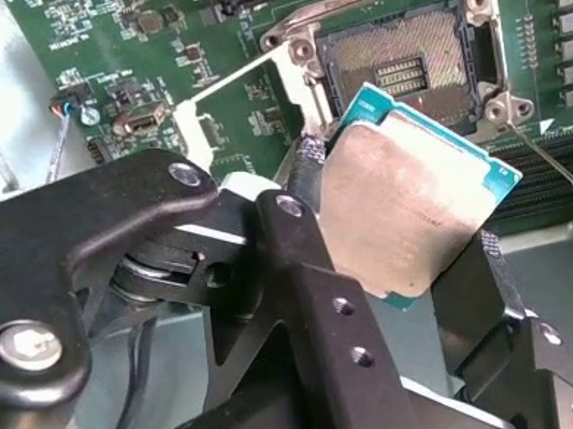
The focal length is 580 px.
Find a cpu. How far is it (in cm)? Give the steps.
Location: (413, 202)
Opposite edges: (323, 160), (465, 244)
Size in pixels = sqrt((465 - 323)**2 + (244 - 160)**2) = 165 px
Actual size ~ 4.4 cm
Distance = focal length * actual size / size in pixels = 580 * 4.4 / 165 = 15.5 cm
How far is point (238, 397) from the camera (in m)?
0.08
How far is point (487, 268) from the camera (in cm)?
14.3
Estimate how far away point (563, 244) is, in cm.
28.0
